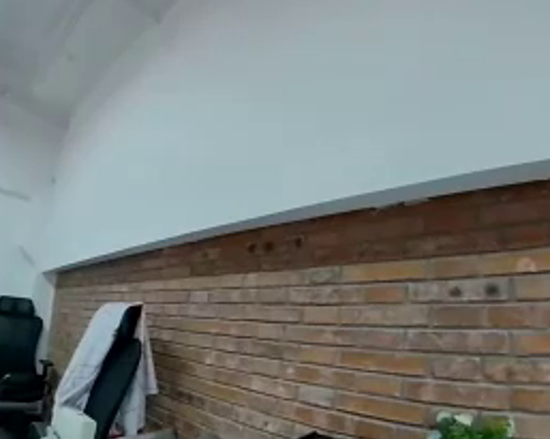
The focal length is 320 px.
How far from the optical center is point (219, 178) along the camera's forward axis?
1.19 m

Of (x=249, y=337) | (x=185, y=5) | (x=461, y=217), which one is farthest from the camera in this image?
(x=185, y=5)

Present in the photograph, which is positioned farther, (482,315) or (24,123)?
(24,123)

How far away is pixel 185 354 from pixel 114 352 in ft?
0.97

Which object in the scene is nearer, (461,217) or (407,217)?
(461,217)

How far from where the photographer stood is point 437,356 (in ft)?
2.43

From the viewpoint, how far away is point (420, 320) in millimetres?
793

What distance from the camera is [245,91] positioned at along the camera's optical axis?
124.2cm

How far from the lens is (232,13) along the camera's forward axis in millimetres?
1483

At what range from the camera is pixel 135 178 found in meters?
1.61

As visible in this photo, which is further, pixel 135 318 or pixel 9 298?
pixel 9 298

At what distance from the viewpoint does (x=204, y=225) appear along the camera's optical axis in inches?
45.82

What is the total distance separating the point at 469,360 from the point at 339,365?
338 millimetres

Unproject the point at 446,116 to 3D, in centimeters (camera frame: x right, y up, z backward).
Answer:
(40.6, 24.3, -75.8)

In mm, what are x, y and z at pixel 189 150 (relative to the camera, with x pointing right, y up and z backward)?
(-358, 303, -1363)

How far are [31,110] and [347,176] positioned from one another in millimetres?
3514

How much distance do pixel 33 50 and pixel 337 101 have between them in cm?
279.6

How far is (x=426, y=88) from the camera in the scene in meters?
0.80

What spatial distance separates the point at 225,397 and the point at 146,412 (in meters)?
0.54

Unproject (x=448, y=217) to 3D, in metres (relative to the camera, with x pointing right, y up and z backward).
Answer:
(0.447, 0.013, -0.835)

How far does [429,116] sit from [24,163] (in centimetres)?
339.2

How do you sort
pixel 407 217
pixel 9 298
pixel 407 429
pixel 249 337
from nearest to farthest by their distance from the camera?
pixel 407 429, pixel 407 217, pixel 249 337, pixel 9 298

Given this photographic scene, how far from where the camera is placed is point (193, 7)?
70.85 inches
